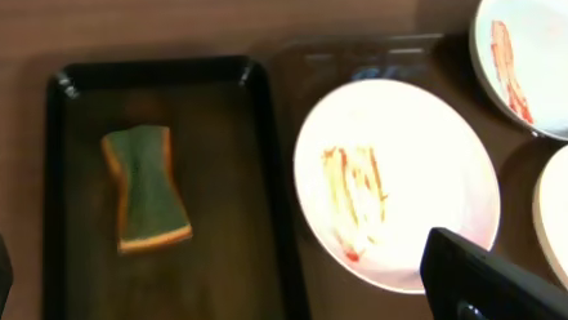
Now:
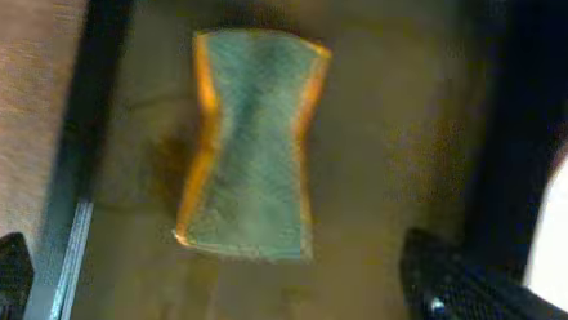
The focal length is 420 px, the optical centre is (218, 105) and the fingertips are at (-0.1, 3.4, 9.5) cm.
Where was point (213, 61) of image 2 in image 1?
[112, 147]
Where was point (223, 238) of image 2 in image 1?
[139, 233]
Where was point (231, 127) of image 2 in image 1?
[130, 176]
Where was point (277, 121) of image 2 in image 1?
[153, 166]
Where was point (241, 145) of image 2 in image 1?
[138, 184]
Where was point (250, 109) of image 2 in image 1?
[137, 164]
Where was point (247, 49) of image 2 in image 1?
[128, 137]
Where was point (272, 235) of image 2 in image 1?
[166, 223]
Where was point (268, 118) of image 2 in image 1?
[148, 166]
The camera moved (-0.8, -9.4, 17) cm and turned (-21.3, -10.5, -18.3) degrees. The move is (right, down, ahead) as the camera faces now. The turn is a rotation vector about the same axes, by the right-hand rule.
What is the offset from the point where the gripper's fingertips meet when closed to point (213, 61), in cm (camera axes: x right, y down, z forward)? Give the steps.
Match in image 1: (112, 147)
Lens distortion: small
Without the rotation = (112, 147) rotated by (21.3, 10.5, 18.3) degrees = (205, -33)
Shift in y = -33 - 61 = -94 px
Pixels from centre = -33 - 105 = -138 px
Depth = (focal length * move down - pixels from centre * move ahead) / shift = (420 * (-9.4) - (-138) * 17) / (-94) = (-3948 - (-2346)) / (-94) = -1602 / (-94) = 17.0 cm
Right of the camera = (x - centre x) * depth / focal length = (213 - 218) * 17.0 / 420 = -0.2 cm
Down from the camera = (y - centre y) * depth / focal length = (61 - 105) * 17.0 / 420 = -1.8 cm
Offset = (right, down, depth) - fingertips = (-0.2, -1.8, 17.0) - (-0.1, 3.4, 9.5) = (-0.1, -5.2, 7.5) cm
Between the fingers? no
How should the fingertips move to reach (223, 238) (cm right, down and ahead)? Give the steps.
Match in image 1: (139, 233)
Lens distortion: small
Without the rotation = (139, 233) rotated by (21.3, 10.5, 18.3) degrees = (208, 57)
Shift in y = 57 - 238 = -181 px
Pixels from centre = 57 - 105 = -48 px
Depth = (focal length * move down - pixels from centre * move ahead) / shift = (420 * (-9.4) - (-48) * 17) / (-181) = (-3948 - (-816)) / (-181) = -3132 / (-181) = 17.3 cm
Right of the camera = (x - centre x) * depth / focal length = (223 - 218) * 17.3 / 420 = 0.2 cm
Down from the camera = (y - centre y) * depth / focal length = (238 - 105) * 17.3 / 420 = 5.5 cm
Offset = (right, down, depth) - fingertips = (0.2, 5.5, 17.3) - (-0.1, 3.4, 9.5) = (0.3, 2.1, 7.8) cm
Between the fingers? no
